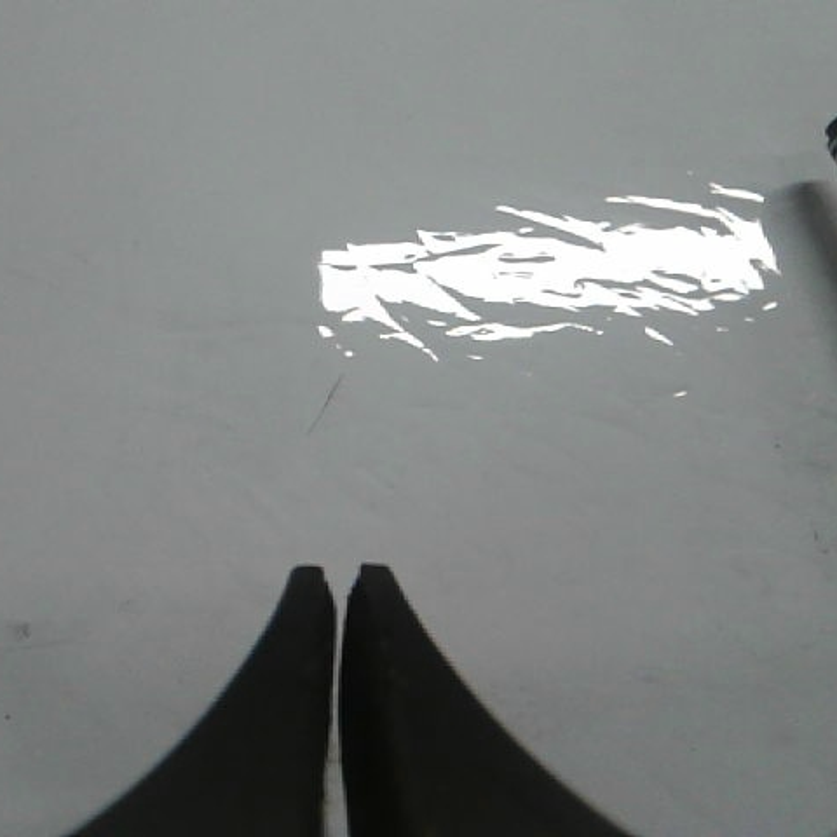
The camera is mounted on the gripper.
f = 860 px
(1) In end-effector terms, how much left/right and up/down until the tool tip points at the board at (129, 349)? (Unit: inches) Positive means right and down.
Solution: [-2.0, -0.2]
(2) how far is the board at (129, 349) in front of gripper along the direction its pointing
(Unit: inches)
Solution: 4.1
